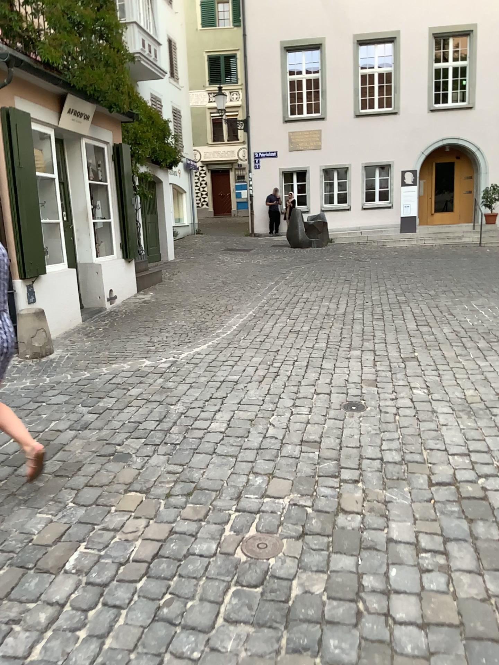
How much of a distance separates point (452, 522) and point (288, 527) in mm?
774

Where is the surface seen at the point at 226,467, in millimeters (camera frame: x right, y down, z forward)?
(-142, 799, 3234)

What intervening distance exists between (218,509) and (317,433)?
3.46ft

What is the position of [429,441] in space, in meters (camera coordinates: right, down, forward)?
(1.11, 0.69, 3.45)

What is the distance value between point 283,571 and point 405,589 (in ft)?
1.62

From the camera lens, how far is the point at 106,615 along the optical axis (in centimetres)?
210

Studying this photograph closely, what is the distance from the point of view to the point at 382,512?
2729 mm

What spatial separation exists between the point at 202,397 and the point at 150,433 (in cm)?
70

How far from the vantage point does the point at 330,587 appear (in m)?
2.22

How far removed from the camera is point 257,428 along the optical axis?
3758mm

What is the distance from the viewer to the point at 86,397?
440 centimetres

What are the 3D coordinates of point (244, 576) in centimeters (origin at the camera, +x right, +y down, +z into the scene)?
(-3, 102, 230)

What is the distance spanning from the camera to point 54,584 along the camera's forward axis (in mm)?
2279

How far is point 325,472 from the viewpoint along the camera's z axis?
314 centimetres

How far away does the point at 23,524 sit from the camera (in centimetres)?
271

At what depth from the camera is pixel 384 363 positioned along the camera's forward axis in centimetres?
496

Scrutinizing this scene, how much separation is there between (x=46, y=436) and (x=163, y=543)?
154 centimetres
